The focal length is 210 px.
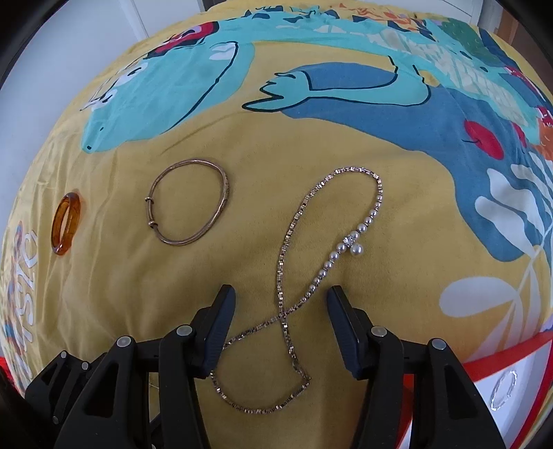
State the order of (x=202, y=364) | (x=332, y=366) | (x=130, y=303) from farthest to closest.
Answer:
(x=130, y=303) → (x=332, y=366) → (x=202, y=364)

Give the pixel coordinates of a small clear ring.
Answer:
[502,385]

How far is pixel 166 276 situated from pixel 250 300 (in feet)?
0.20

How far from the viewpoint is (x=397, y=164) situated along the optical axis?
4.83 inches

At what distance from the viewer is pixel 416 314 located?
0.318 feet

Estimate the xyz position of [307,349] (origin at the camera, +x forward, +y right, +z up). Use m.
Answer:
(0.101, 0.014, -0.060)

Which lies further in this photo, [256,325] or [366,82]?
[366,82]

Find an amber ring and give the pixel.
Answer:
(66,222)

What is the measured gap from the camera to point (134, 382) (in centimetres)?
4.5

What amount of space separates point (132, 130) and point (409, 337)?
1.010 feet

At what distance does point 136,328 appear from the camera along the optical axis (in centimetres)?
11.5

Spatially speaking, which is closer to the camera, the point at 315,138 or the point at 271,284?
the point at 271,284

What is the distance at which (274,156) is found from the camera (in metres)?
0.14

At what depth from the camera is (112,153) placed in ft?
0.54

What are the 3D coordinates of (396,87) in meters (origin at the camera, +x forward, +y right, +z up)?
(0.155, 0.119, 0.152)

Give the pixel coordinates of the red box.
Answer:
(498, 362)

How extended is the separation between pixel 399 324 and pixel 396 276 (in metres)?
0.03

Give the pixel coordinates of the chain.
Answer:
(287, 311)

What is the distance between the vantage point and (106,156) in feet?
0.55

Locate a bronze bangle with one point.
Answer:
(188, 203)

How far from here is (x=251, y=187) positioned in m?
0.14

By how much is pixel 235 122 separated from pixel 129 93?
0.851ft
